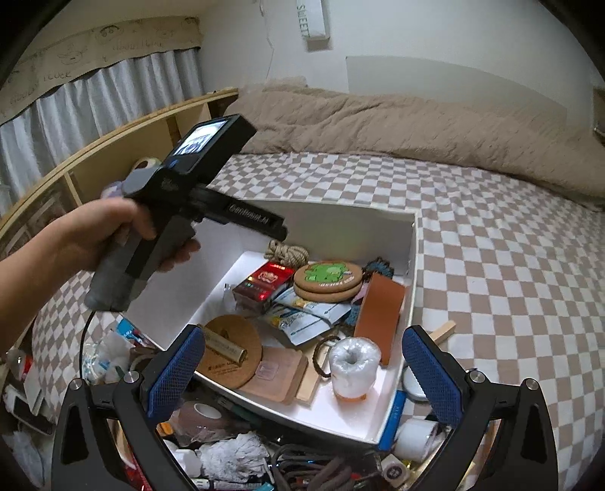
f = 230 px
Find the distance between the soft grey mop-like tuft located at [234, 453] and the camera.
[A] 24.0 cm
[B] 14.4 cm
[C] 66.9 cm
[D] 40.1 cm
[B] 14.4 cm
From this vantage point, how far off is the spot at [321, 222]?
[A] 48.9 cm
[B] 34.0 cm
[B] 34.0 cm
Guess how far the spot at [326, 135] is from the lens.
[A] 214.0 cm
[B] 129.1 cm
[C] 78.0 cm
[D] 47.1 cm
[C] 78.0 cm
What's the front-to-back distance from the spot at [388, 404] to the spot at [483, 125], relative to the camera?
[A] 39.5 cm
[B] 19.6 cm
[A] 39.5 cm
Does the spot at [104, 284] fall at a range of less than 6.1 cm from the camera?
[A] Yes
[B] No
[B] No
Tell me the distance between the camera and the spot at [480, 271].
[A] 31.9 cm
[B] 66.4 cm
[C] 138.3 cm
[A] 31.9 cm
